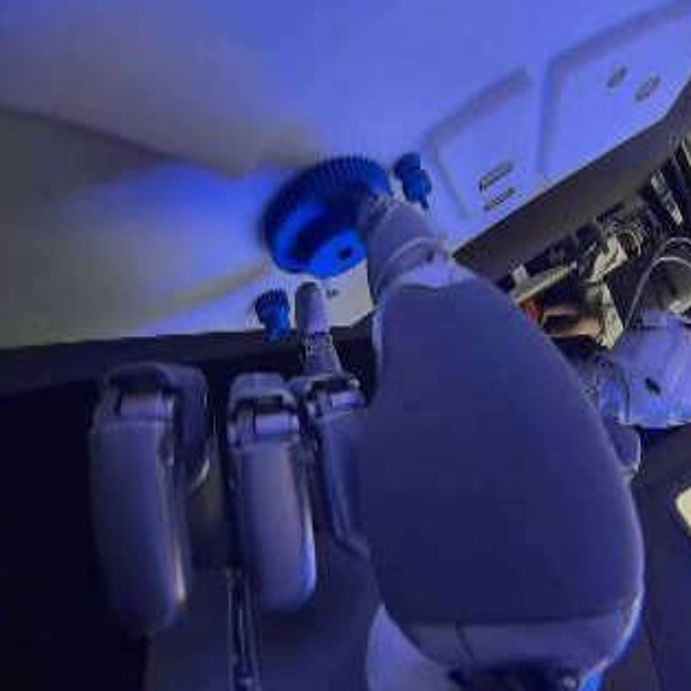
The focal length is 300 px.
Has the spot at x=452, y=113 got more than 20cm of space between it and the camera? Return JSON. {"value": false}
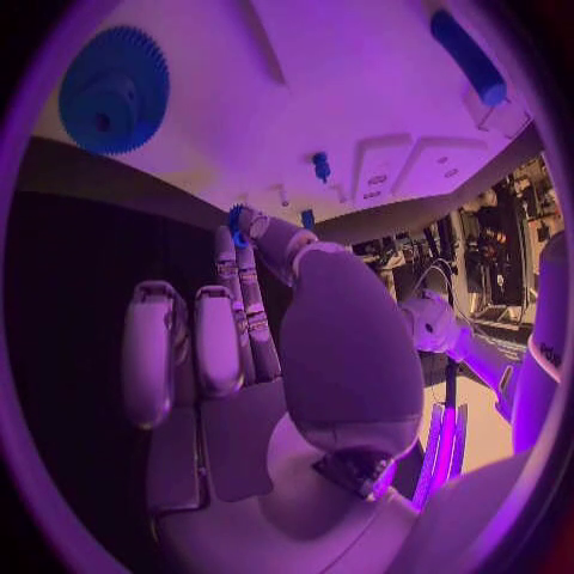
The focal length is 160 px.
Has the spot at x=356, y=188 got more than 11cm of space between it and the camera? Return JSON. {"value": true}
